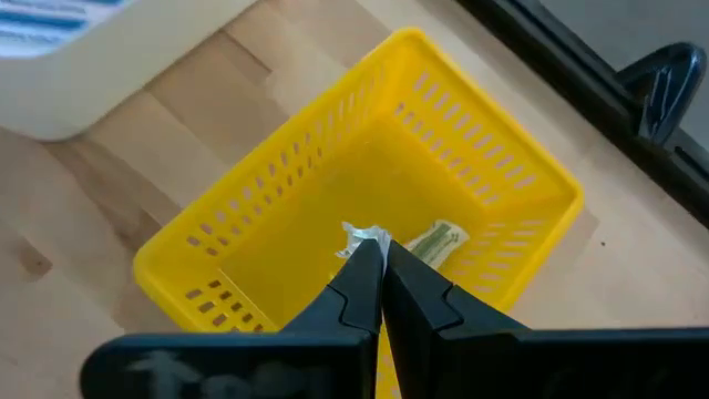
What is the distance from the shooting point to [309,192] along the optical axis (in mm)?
193

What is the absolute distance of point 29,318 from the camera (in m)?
0.160

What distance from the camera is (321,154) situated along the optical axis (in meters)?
0.183

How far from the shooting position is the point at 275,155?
5.66 inches

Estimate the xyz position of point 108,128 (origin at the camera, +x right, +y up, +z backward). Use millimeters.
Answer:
(-125, 35, -183)

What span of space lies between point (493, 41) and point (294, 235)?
0.602ft

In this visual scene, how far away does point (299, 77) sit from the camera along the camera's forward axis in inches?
8.24

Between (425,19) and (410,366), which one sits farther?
(425,19)

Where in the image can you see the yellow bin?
(377, 200)

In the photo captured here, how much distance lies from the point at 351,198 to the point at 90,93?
0.436ft

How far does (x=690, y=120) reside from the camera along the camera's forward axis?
9.82 inches

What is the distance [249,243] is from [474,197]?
0.124 m

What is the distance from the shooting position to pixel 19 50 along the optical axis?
0.126 m

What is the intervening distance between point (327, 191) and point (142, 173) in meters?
0.094

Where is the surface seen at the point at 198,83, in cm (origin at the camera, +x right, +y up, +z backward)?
(-8.4, 6.2, -19.7)

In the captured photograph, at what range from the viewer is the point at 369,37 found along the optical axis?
224 mm

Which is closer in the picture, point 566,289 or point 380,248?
point 380,248
